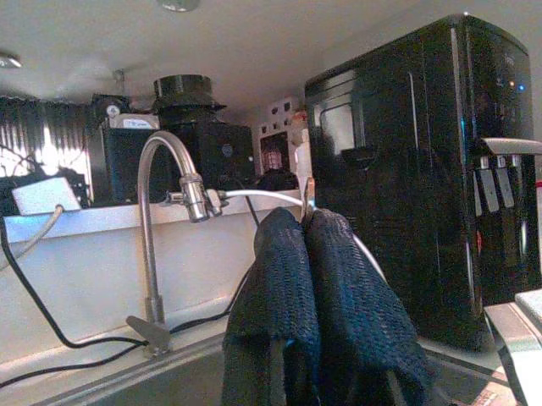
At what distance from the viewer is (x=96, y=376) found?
49.7 cm

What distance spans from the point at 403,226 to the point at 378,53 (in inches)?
10.52

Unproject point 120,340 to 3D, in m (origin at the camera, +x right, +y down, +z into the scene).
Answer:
(-0.240, 0.211, 0.534)

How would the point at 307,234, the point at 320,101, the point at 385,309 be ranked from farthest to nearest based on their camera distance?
1. the point at 320,101
2. the point at 307,234
3. the point at 385,309

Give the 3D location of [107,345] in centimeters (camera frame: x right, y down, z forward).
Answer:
(-26.4, 22.1, 53.8)

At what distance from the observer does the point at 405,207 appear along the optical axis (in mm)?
515

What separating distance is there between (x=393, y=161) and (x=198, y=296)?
43.1cm

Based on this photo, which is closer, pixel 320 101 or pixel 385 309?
pixel 385 309

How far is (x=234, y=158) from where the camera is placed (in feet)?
2.517

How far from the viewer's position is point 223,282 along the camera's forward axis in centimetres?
69.5

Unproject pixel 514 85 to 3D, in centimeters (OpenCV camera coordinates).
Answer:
(37.8, -19.0, 53.1)

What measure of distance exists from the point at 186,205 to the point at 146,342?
11.40 inches

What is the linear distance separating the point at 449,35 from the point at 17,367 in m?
0.740

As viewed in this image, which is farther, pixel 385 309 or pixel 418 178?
pixel 418 178

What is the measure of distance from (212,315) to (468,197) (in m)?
0.485

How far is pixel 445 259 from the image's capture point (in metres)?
0.481

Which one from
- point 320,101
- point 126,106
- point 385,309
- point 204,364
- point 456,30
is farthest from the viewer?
point 126,106

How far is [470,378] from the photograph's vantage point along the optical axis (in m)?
0.423

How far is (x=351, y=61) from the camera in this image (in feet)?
1.837

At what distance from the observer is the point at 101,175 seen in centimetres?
67.6

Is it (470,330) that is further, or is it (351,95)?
(351,95)

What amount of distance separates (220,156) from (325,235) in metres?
0.687

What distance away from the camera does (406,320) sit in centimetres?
6.2
